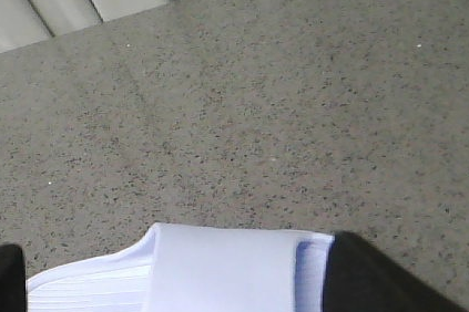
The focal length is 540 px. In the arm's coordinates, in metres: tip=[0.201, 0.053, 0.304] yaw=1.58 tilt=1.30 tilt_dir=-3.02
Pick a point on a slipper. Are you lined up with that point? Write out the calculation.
Slipper: pixel (195, 308)
Where the gripper would land, going straight down: below the picture
Offset right in the picture ≈ -0.045 m
Offset up in the picture ≈ 0.086 m
Picture right, in the arm's axes = (cos(yaw), sin(yaw)) = (cos(1.58), sin(1.58)) = (-0.009, 1.000)
Picture up, in the arm's axes = (-sin(yaw), cos(yaw)) = (-1.000, -0.009)
Move = offset right × picture right + offset up × picture up = -0.045 × (-0.009, 1.000) + 0.086 × (-1.000, -0.009) = (-0.086, -0.046) m
New position = tip + move = (0.201, 0.053) + (-0.086, -0.046) = (0.115, 0.007) m
Distance to move = √((-0.086)² + (-0.046)²) = 0.098 m
Lined up (within 0.02 m)? 0.098 ≥ 0.02, so no
